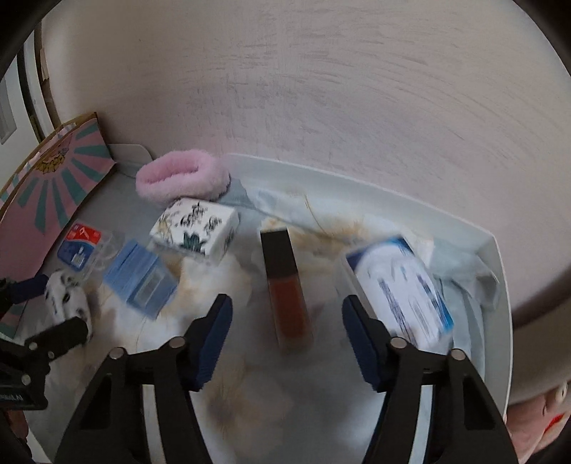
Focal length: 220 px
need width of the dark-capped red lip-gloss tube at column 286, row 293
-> 21 mm
